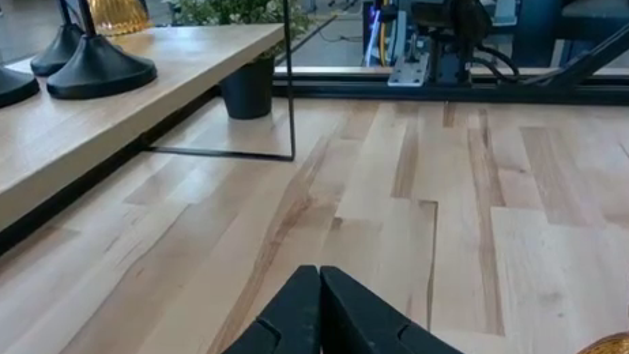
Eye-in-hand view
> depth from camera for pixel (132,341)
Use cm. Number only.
27.5
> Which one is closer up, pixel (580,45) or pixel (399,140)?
pixel (399,140)
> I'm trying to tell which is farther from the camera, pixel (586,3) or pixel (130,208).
pixel (586,3)
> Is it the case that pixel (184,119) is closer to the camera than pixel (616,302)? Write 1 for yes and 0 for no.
0
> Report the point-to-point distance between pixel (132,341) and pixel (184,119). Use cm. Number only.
42.6
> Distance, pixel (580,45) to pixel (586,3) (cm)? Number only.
8.8
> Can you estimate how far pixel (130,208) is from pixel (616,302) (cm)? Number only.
40.3
